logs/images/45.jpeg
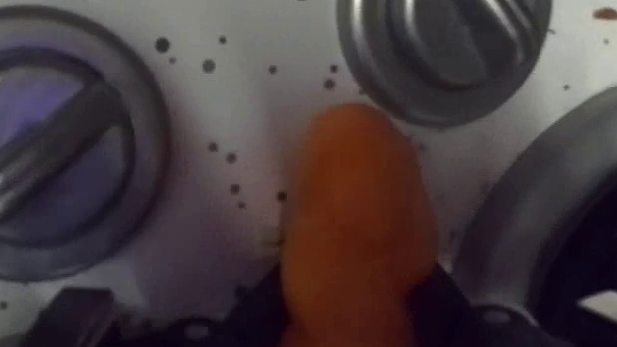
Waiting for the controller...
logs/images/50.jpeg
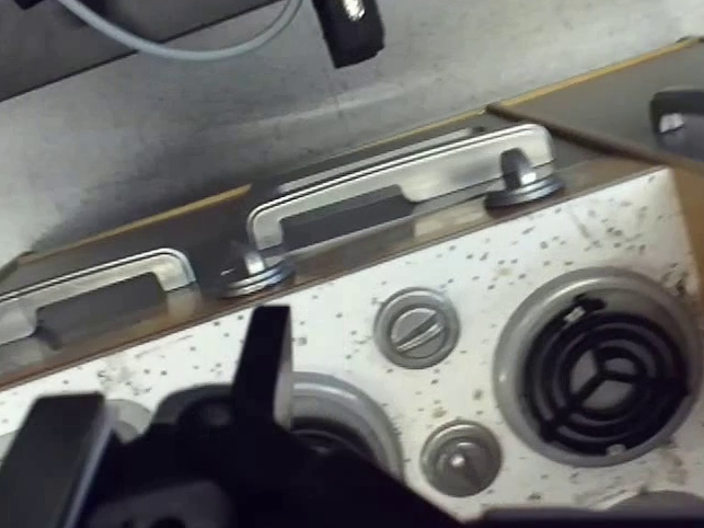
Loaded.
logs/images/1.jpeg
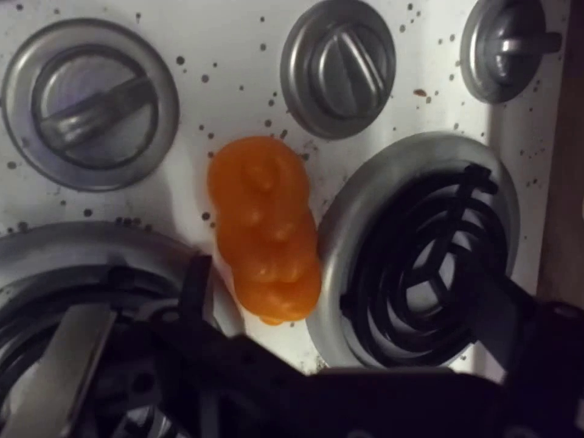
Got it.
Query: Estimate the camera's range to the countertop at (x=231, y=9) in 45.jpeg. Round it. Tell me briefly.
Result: I'd say 0.16 m.
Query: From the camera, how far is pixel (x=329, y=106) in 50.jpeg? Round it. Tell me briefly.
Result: Roughly 1.01 m.
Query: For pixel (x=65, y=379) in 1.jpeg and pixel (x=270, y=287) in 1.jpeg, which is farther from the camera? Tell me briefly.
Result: Pixel (x=270, y=287) in 1.jpeg is further.
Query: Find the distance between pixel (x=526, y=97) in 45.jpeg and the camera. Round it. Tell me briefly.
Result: Pixel (x=526, y=97) in 45.jpeg sits about 0.19 m away.
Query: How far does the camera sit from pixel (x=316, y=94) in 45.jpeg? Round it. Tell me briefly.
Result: Roughly 0.17 m from the viewpoint.
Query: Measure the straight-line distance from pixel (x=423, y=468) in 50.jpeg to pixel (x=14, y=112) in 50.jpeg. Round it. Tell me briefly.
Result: That's roughly 0.75 m.
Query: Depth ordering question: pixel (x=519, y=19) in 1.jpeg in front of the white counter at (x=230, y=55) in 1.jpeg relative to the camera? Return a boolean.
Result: false
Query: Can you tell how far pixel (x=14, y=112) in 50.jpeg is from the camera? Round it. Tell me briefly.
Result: 1.02 m.
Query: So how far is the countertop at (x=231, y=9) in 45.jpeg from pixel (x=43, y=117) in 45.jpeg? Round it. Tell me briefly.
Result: Looks like 0.05 m.
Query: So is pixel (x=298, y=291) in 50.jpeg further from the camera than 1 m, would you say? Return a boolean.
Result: false
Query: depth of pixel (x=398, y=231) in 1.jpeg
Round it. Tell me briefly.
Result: 0.22 m, roughly.
